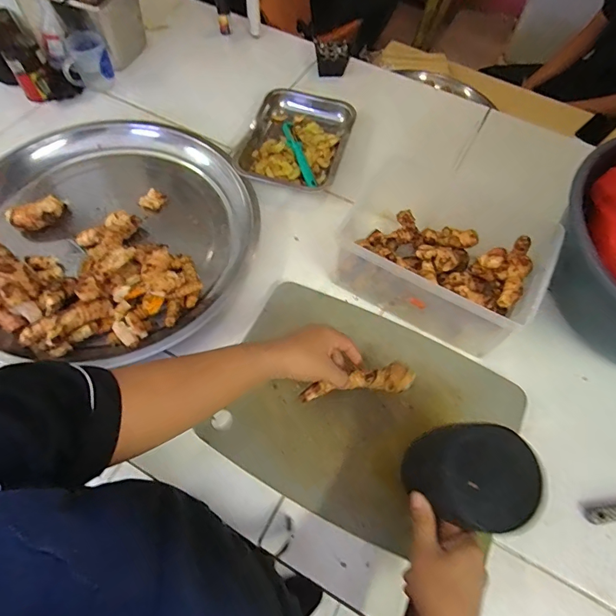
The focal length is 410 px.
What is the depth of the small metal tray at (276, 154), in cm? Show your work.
Endpoints: (237, 143), (338, 168)
Physical size ≈ 20.1 cm
Apparent size = √((338 - 237)² + (168 - 143)²) = 104 px
Depth = focal length · physical size / apparent size = 410 · 20.1 / 104 = 79.2 cm
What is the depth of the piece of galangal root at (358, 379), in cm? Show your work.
Endpoints: (307, 387), (415, 376)
Physical size ≈ 13.8 cm
Apparent size = √((415 - 307)² + (387 - 376)²) = 109 px
Depth = focal length · physical size / apparent size = 410 · 13.8 / 109 = 51.9 cm
